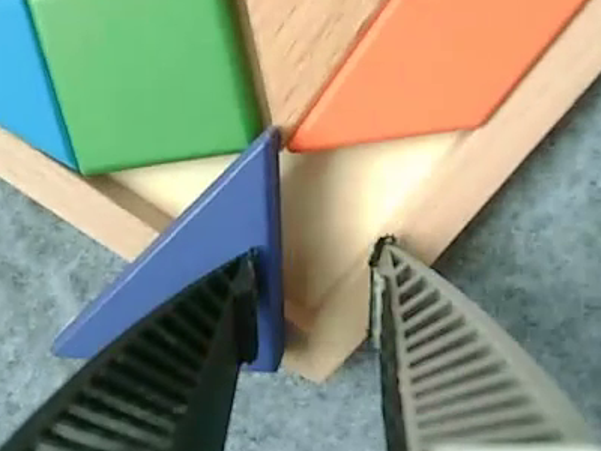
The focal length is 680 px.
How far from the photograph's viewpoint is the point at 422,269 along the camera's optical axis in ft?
0.388

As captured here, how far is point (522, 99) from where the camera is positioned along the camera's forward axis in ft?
0.373

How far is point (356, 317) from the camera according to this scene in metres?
0.135

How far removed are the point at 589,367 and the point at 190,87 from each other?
0.317 ft

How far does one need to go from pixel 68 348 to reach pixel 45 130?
43 mm

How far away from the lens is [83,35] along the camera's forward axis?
0.118 meters

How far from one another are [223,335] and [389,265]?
32 millimetres

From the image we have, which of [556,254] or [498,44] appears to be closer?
[498,44]

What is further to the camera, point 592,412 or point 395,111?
point 592,412

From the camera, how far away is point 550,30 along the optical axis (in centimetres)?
10.7

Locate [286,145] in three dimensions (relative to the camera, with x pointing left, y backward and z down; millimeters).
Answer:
(3, -122, -15)

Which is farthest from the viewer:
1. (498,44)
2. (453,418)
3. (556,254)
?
(556,254)

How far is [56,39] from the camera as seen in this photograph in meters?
0.119

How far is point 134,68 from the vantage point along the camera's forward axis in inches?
4.69

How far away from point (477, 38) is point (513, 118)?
15 mm

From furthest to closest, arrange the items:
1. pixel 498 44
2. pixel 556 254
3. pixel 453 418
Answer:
1. pixel 556 254
2. pixel 498 44
3. pixel 453 418

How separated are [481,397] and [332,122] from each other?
52 millimetres

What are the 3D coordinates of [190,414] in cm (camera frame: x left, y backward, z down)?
(1.5, -9.2, 2.5)

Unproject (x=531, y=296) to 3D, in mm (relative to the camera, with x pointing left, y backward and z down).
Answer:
(-46, -136, 14)

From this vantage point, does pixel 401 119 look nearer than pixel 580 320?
Yes

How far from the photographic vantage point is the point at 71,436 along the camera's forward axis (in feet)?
0.283

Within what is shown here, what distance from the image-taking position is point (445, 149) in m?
0.124
